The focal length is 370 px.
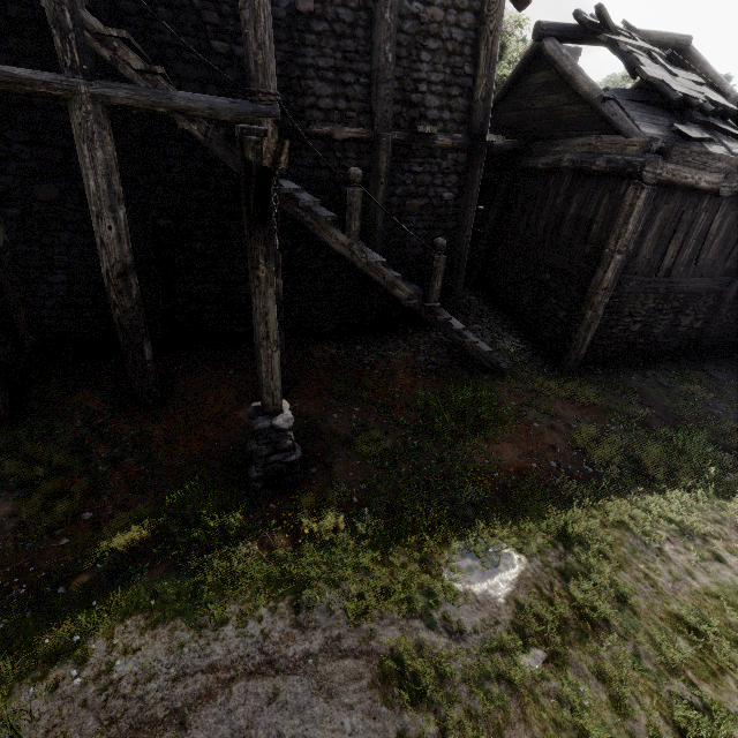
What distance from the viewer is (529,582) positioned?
477cm

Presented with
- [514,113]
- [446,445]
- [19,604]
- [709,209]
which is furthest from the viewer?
[514,113]

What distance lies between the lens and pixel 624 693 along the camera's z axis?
3799mm

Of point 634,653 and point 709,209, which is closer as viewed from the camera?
point 634,653

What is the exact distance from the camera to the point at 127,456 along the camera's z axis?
606 cm

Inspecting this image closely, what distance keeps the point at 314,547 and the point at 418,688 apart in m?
1.99

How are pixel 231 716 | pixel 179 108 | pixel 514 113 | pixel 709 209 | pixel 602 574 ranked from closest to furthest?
pixel 231 716, pixel 602 574, pixel 179 108, pixel 709 209, pixel 514 113

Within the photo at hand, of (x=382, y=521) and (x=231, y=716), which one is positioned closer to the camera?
(x=231, y=716)

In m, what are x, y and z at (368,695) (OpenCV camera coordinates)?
(-0.01, 3.19, 3.60)

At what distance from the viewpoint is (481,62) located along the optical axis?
800 cm

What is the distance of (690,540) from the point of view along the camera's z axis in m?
5.60

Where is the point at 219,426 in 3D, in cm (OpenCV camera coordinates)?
(-282, 108, 696)

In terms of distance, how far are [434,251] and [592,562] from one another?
5930 mm

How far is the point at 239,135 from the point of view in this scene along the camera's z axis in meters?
3.65

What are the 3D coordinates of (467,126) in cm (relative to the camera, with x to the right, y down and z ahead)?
(230, -567, 862)

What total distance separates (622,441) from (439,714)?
243 inches

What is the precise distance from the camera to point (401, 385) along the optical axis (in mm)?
8773

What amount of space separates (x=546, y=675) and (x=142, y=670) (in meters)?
4.10

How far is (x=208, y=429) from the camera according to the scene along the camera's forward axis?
6.86 meters

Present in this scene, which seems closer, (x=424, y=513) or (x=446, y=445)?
(x=424, y=513)

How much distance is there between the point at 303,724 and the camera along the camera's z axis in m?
3.36

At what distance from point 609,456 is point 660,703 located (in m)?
4.07

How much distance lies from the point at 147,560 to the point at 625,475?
7.87m
